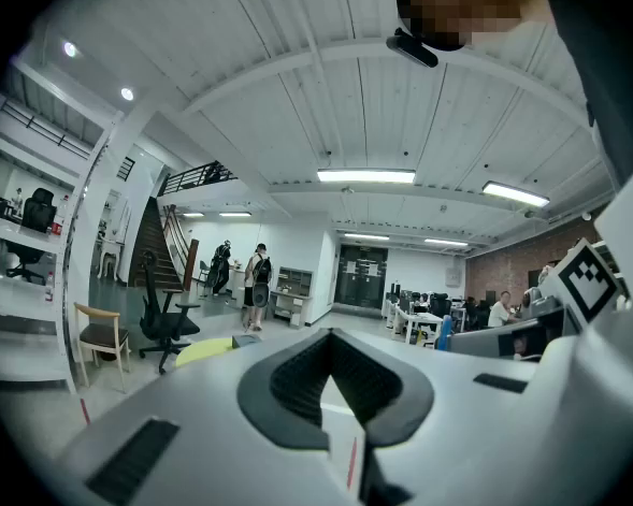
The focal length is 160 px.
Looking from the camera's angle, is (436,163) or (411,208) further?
(411,208)

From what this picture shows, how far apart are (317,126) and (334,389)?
2.852 m

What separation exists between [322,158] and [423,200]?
1.984 meters

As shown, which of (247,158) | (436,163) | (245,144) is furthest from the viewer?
(247,158)

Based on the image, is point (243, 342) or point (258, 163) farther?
point (258, 163)

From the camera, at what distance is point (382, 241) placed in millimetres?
4537

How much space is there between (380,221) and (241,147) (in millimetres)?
3461

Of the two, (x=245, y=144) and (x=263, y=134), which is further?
(x=245, y=144)

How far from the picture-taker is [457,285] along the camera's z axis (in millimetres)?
3790

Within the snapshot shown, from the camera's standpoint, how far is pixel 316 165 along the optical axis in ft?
7.449

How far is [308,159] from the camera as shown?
2.149 m

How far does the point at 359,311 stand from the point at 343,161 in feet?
14.435

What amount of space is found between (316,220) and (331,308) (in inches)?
113.69

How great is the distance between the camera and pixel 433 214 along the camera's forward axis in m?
2.929

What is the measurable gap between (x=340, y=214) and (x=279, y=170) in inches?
76.04

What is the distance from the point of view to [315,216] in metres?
3.980

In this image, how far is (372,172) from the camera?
1.609m

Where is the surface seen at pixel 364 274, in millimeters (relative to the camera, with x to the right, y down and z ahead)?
(1460, 656, 4733)

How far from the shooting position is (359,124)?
1.406 metres

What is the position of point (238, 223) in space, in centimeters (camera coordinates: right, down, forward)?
(-233.8, -85.8, 456.4)

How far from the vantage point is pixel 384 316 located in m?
4.455

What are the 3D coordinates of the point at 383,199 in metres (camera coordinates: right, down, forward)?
(1.266, -1.036, 2.855)

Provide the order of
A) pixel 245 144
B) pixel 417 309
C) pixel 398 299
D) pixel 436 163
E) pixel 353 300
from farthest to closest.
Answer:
1. pixel 353 300
2. pixel 398 299
3. pixel 417 309
4. pixel 245 144
5. pixel 436 163
